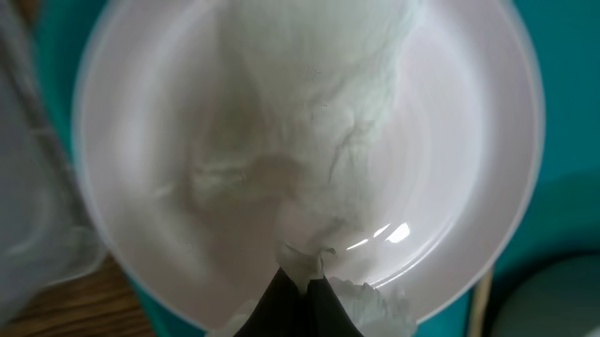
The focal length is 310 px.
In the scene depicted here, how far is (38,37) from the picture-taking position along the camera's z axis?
0.121 metres

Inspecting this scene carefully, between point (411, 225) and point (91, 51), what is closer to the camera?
point (91, 51)

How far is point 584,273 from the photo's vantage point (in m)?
0.148

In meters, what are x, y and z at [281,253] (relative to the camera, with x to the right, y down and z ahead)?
(-0.010, 0.044, 0.160)

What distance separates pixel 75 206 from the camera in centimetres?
15.2

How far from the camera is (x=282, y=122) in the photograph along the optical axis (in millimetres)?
141

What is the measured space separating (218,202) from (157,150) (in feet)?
0.124

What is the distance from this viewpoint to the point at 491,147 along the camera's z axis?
141 mm

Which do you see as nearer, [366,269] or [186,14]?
[186,14]

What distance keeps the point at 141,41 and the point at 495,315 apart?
0.234 metres

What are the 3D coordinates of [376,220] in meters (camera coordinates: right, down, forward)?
(0.039, 0.026, 0.157)

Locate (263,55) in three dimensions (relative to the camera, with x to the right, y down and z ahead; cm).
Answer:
(-1.6, -4.9, 13.2)

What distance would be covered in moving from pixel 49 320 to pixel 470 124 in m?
0.257

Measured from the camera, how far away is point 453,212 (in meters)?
0.153

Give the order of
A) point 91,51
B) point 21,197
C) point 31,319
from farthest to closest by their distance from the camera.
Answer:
point 31,319 > point 21,197 > point 91,51

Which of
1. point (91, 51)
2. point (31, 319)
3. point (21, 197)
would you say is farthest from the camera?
point (31, 319)

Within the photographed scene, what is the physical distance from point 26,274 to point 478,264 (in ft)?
0.796

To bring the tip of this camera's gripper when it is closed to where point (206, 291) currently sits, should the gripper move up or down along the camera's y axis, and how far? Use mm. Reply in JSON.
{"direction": "down", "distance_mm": 29}

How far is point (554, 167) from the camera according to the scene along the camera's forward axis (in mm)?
157

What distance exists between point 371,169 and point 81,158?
131 millimetres

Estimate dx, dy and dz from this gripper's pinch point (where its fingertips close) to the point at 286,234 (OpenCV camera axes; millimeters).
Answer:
(-7, 0, 63)

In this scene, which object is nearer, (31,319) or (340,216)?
(340,216)

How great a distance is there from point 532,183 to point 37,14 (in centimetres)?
24.6

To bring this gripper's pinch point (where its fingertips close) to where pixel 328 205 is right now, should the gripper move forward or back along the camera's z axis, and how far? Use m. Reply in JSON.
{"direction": "forward", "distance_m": 0.058}

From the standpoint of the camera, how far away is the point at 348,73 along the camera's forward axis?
0.135 m

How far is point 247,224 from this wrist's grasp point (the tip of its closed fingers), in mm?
66

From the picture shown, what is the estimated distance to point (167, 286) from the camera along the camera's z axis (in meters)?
0.149
